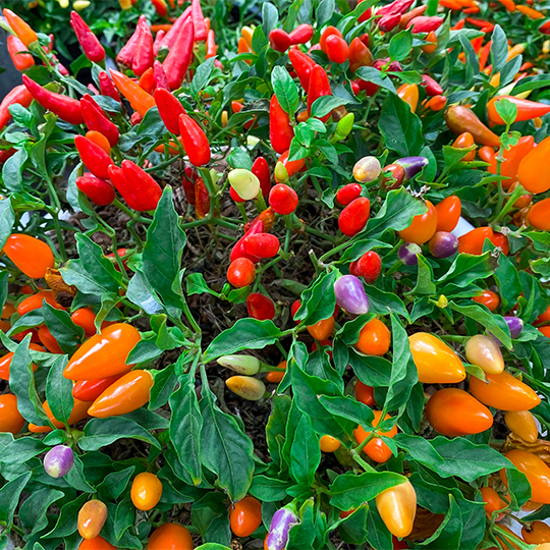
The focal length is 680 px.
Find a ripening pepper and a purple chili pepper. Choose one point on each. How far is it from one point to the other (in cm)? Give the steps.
Ripening pepper: at (103, 353), depth ≈ 32.4 cm
Purple chili pepper: at (351, 294), depth ≈ 31.3 cm
Gap across the image ≈ 12.0 cm
Depth gap = 32.4 - 31.3 = 1.1 cm
Distance = √(gap across the image² + depth gap²) = √(12.0² + 1.1²) = 12.1 cm
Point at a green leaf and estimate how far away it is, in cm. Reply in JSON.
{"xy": [165, 254], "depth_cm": 31.3}
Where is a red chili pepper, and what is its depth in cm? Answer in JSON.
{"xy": [179, 56], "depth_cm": 41.3}
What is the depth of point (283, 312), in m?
0.383
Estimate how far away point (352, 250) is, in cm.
33.7
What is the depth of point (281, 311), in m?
0.382
